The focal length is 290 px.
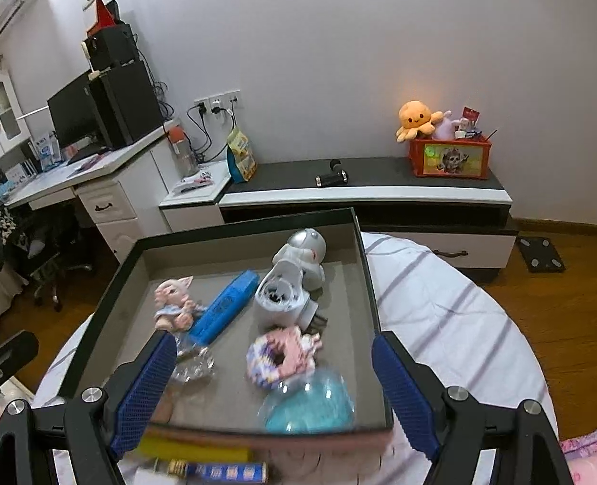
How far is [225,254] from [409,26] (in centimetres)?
117.4

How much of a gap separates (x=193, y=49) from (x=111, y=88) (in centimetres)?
41.5

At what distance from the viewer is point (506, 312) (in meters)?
0.962

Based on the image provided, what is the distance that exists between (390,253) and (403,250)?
0.018 metres

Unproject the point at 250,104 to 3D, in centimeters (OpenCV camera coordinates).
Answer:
(-20.7, -63.4, 123.9)

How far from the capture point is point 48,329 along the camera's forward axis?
1.265 metres

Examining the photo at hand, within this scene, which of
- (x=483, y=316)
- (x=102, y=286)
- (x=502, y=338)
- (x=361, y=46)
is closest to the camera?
(x=502, y=338)

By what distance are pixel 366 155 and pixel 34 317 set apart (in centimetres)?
230.9

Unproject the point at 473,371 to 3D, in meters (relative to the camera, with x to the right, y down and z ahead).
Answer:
(0.152, 0.106, 0.202)

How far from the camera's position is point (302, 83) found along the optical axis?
1143 millimetres

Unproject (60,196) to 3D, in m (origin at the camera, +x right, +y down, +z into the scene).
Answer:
(-1.123, -0.240, 1.062)

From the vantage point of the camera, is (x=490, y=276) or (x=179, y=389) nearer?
(x=179, y=389)

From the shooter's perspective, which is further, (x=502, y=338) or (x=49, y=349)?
(x=49, y=349)

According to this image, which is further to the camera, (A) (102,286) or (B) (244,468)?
(A) (102,286)

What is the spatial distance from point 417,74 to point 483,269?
0.858 metres

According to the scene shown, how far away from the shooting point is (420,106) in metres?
0.975

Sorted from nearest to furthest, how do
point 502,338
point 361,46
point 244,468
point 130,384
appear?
point 130,384 → point 244,468 → point 502,338 → point 361,46

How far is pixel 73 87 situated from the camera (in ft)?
3.530

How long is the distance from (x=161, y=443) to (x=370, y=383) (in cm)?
17.6

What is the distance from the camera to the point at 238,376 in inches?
9.36

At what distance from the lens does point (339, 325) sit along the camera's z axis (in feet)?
0.877

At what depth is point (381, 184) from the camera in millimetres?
1083

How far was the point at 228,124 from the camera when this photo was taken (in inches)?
51.26
